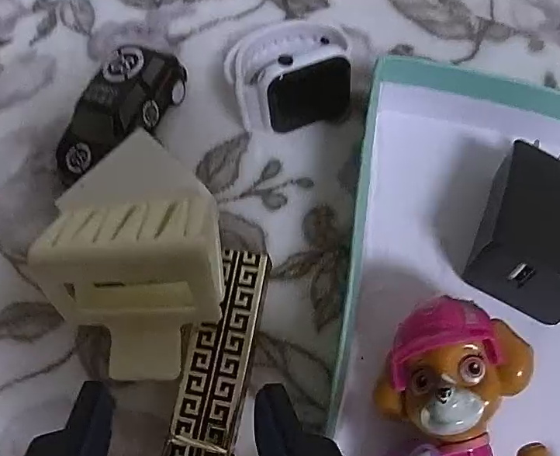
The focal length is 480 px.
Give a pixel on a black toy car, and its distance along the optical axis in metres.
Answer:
(123, 102), 0.175 metres

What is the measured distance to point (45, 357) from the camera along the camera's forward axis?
15.4 cm

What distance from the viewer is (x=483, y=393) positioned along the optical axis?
4.56 inches

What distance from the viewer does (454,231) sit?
0.171m

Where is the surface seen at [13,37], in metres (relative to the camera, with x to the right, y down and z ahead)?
(-0.149, -0.117, 0.233)

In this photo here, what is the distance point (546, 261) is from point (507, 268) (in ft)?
0.045

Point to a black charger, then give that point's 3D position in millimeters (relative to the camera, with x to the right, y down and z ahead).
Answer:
[534,242], at (83, 3, 138)

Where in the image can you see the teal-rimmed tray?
(361, 269)

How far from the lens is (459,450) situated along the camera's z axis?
115 mm

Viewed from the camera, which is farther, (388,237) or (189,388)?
(388,237)

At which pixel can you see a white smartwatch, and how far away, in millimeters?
(294,87), 175 millimeters

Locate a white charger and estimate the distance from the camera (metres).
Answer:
[139,165], 0.157 metres

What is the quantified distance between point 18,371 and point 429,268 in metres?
0.155

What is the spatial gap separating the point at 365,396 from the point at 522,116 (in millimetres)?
130

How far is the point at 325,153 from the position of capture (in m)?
0.190

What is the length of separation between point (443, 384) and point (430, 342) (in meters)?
0.012

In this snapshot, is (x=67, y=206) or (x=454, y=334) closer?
(x=454, y=334)

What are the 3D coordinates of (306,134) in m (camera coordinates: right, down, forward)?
(0.012, -0.038, 0.194)

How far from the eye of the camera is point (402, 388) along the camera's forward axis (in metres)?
0.129

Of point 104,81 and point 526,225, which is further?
point 104,81

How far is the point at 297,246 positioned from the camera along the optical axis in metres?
0.173

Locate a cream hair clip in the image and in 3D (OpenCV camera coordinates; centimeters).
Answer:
[131, 250], at (-3.8, 0.6, 11.7)

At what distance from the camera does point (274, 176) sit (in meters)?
0.186
